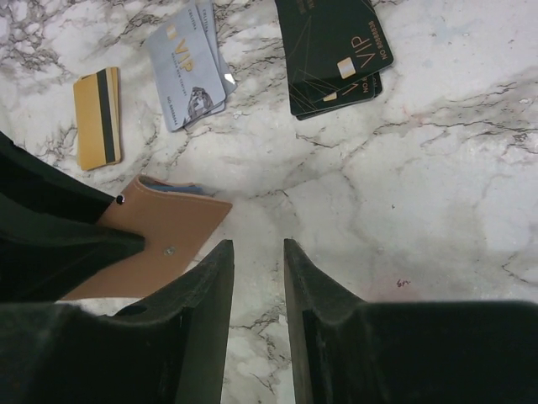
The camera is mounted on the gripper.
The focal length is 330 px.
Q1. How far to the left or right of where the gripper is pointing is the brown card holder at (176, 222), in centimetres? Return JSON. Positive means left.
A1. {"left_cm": 5.5}

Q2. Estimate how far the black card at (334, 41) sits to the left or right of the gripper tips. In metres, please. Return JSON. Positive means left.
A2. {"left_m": -0.046}

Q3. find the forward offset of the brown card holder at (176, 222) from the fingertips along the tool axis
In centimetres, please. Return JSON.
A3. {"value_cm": 4.8}

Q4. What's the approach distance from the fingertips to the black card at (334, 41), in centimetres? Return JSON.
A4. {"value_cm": 12.5}

